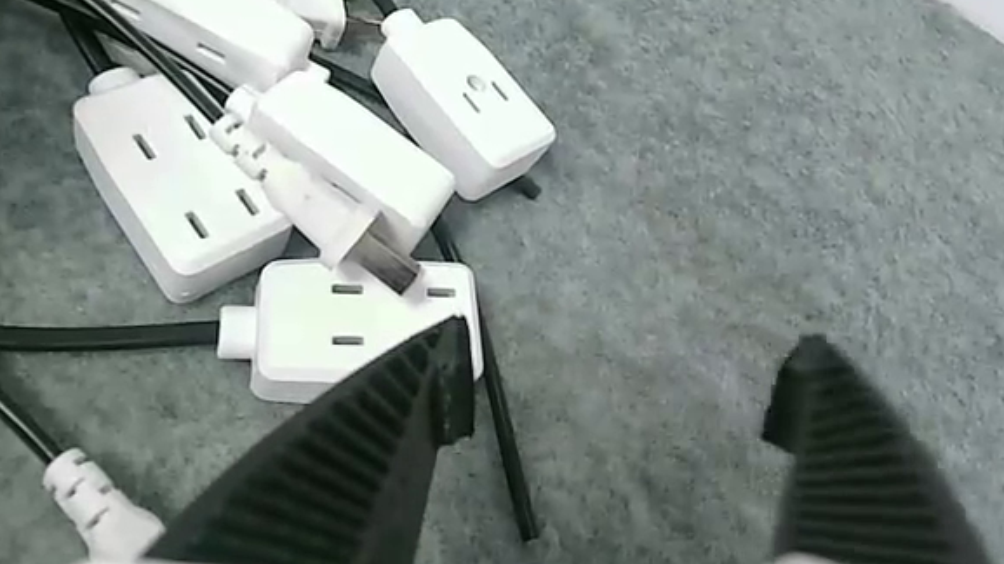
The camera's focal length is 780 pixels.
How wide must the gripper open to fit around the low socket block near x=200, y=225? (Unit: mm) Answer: ~25 mm
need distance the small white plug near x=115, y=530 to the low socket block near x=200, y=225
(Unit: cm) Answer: ~5.9 cm
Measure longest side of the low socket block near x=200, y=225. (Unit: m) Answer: ~0.054 m
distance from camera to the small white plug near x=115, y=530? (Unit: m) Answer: ~0.138 m
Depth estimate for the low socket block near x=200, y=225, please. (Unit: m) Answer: ~0.164 m
